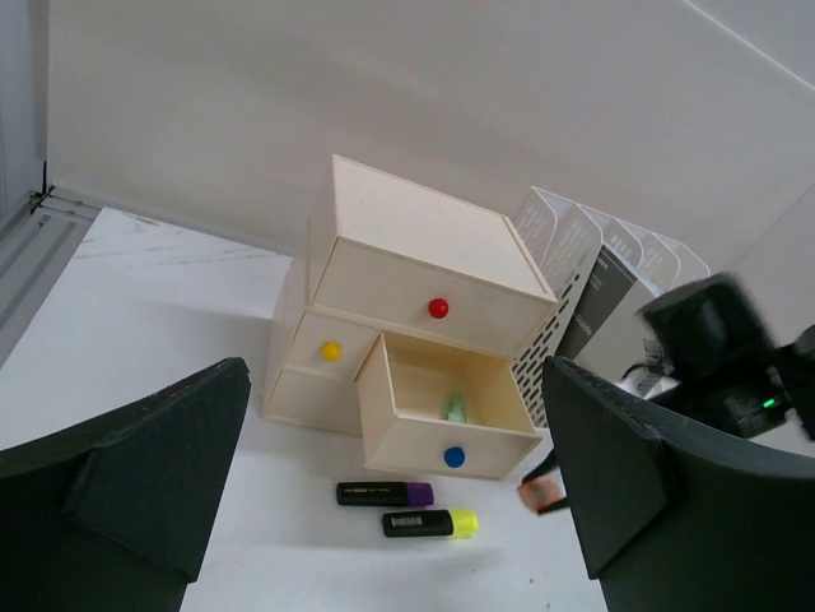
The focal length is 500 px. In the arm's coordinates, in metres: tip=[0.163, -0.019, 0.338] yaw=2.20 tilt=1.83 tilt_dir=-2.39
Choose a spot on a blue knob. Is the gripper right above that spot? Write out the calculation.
Blue knob: at (455, 455)
Spot straight below the gripper: below the image
Offset right in the image ≈ 0.148 m
Offset up in the image ≈ 0.180 m
Image right, in the arm's axes = (cos(yaw), sin(yaw)) = (cos(2.20), sin(2.20)) = (-0.589, 0.808)
Image up, in the arm's axes = (-sin(yaw), cos(yaw)) = (-0.808, -0.589)
Move = offset right · image right + offset up · image up = 0.148 · (-0.589, 0.808) + 0.180 · (-0.808, -0.589) = (-0.233, 0.014) m
Target = tip + move = (0.163, -0.019) + (-0.233, 0.014) = (-0.070, -0.005) m
Length of the move = √((-0.233)² + 0.014²) = 0.233 m
Lined up (within 0.02 m)? 0.233 ≥ 0.02, so no
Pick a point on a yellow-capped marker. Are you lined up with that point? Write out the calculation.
Yellow-capped marker: at (429, 523)
Spot straight below the gripper: below the image
Offset right in the image ≈ 0.171 m
Offset up in the image ≈ 0.179 m
Image right, in the arm's axes = (cos(yaw), sin(yaw)) = (cos(2.20), sin(2.20)) = (-0.589, 0.808)
Image up, in the arm's axes = (-sin(yaw), cos(yaw)) = (-0.808, -0.589)
Move = offset right · image right + offset up · image up = 0.171 · (-0.589, 0.808) + 0.179 · (-0.808, -0.589) = (-0.245, 0.033) m
Target = tip + move = (0.163, -0.019) + (-0.245, 0.033) = (-0.082, 0.014) m
Length of the move = √((-0.245)² + 0.033²) = 0.247 m
Lined up (within 0.02 m)? 0.247 ≥ 0.02, so no
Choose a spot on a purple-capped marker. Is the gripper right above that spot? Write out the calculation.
Purple-capped marker: at (385, 494)
Spot straight below the gripper: below the image
Offset right in the image ≈ 0.121 m
Offset up in the image ≈ 0.199 m
Image right, in the arm's axes = (cos(yaw), sin(yaw)) = (cos(2.20), sin(2.20)) = (-0.589, 0.808)
Image up, in the arm's axes = (-sin(yaw), cos(yaw)) = (-0.808, -0.589)
Move = offset right · image right + offset up · image up = 0.121 · (-0.589, 0.808) + 0.199 · (-0.808, -0.589) = (-0.232, -0.019) m
Target = tip + move = (0.163, -0.019) + (-0.232, -0.019) = (-0.069, -0.038) m
Length of the move = √((-0.232)² + (-0.019)²) = 0.233 m
Lined up (within 0.02 m)? 0.233 ≥ 0.02, so no
